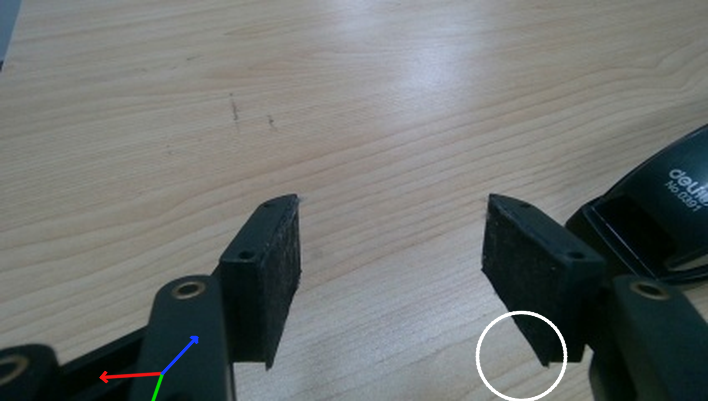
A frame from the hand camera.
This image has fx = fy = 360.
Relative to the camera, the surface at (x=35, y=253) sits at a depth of 17 centimeters.
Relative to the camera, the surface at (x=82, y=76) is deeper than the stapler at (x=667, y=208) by 12 centimeters.
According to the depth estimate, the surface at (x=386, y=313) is 16 centimeters from the camera.
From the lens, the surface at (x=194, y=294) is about 7 centimeters away.
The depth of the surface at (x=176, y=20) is 31 centimeters.
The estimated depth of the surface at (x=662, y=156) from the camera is 15 centimeters.
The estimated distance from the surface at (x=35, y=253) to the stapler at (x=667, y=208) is 28 centimeters.
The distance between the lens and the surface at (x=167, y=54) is 28 centimeters.
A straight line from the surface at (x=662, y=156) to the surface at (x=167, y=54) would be 31 centimeters long.
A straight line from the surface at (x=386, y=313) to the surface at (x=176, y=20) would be 30 centimeters long.
